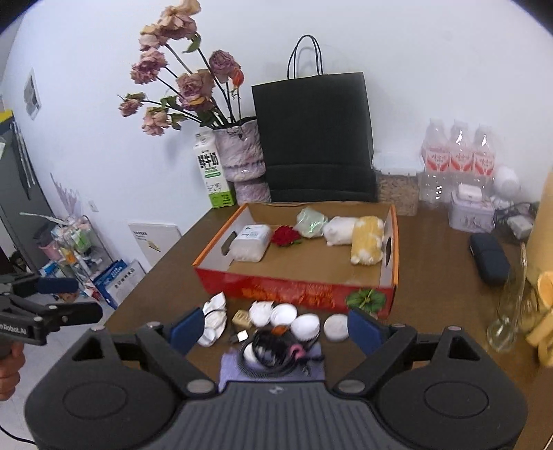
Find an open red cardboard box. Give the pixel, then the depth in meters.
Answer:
(294, 289), 0.376 meters

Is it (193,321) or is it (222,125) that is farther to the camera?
(222,125)

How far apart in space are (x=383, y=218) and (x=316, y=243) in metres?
0.149

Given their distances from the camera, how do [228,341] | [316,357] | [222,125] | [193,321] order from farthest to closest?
[222,125] > [228,341] > [316,357] > [193,321]

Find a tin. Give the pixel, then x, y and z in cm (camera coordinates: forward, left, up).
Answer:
(471, 210), at (42.9, -41.3, 8.3)

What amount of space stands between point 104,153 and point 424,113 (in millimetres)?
1321

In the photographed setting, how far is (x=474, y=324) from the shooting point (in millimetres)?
297

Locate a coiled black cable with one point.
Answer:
[273,351]

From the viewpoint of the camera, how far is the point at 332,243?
0.508m

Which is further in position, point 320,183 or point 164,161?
point 164,161

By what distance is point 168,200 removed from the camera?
3.337 ft

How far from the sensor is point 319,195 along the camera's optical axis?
60.0 cm

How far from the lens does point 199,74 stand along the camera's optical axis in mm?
424

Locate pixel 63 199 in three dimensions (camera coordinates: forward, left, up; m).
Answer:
(1.534, 1.765, 0.417)

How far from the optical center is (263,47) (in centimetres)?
49.7

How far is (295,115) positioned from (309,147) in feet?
0.259

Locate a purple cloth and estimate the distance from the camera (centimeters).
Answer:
[230,368], 33.2 centimeters

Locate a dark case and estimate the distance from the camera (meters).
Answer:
(489, 258), 0.352 meters

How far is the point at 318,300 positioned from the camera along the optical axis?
377 mm

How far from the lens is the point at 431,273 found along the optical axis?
39.7 centimetres

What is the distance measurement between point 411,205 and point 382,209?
0.352ft

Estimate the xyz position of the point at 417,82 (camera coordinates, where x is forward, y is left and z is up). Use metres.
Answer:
(0.422, -0.312, 0.373)
